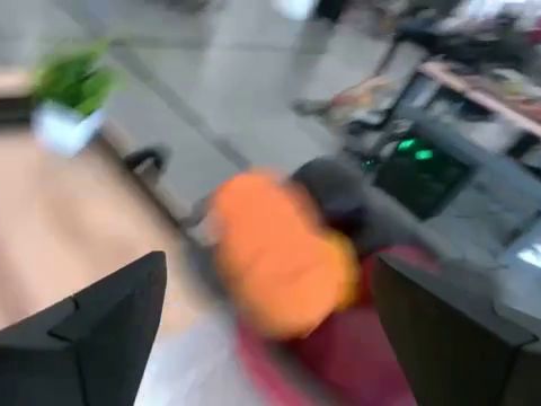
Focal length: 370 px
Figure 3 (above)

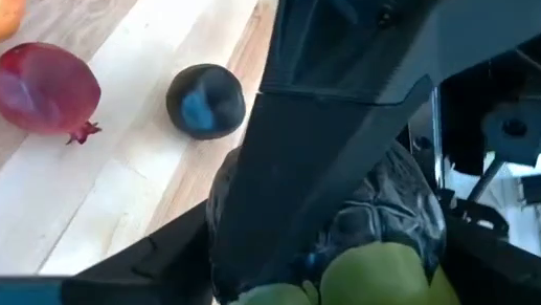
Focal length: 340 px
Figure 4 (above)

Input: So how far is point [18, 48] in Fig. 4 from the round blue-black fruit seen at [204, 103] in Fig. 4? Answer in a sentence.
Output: The estimated distance from the round blue-black fruit seen at [204, 103] in Fig. 4 to point [18, 48] in Fig. 4 is 0.10 m.
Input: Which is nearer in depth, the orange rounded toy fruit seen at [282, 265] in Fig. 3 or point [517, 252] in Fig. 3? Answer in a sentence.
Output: The orange rounded toy fruit seen at [282, 265] in Fig. 3 and point [517, 252] in Fig. 3 differ in depth, and the closer of them is the orange rounded toy fruit seen at [282, 265] in Fig. 3.
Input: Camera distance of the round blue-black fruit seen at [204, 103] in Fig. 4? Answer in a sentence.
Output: The round blue-black fruit seen at [204, 103] in Fig. 4 lies at roughly 0.23 m from the camera.
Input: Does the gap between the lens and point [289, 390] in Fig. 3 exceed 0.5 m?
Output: no
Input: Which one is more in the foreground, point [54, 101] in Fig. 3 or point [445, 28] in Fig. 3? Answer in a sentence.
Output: Of point [445, 28] in Fig. 3 and point [54, 101] in Fig. 3, the one nearer the lens is point [54, 101] in Fig. 3.
